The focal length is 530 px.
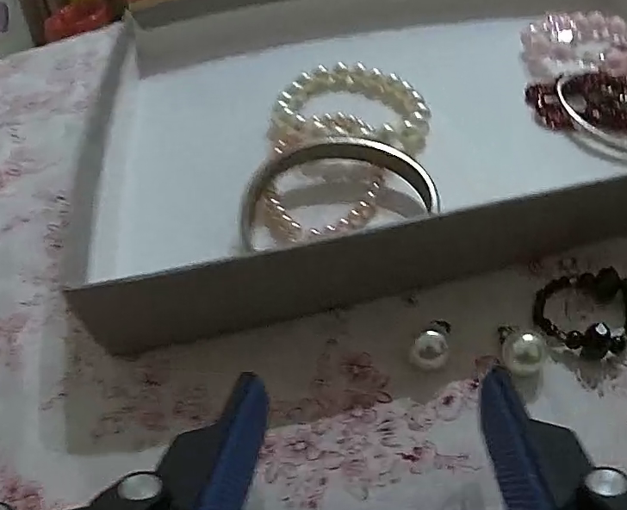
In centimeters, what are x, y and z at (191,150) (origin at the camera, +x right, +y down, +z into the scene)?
(-5.5, -4.6, 23.0)

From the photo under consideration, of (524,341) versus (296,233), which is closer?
(524,341)

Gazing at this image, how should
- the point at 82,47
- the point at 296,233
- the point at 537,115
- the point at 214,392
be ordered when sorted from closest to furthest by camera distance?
the point at 214,392, the point at 296,233, the point at 537,115, the point at 82,47

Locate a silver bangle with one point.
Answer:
(340, 189)

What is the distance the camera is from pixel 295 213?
0.636 feet

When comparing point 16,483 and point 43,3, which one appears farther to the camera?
point 43,3

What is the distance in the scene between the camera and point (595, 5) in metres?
0.30

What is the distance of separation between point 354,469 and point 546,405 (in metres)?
0.06

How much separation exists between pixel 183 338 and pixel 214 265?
35 mm

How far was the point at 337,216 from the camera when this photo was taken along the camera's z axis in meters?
0.19

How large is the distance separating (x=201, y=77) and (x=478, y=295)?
191mm

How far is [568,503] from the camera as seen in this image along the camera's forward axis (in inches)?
2.72

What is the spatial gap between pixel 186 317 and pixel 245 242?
36 millimetres

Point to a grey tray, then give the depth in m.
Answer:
[445, 282], 0.168 m

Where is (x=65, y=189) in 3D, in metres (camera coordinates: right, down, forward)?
(-0.114, -0.030, 0.225)

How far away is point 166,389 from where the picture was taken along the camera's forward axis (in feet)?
0.51

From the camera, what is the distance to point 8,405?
0.504 ft

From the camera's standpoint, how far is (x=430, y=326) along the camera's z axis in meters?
0.16

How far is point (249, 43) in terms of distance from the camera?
11.30 inches
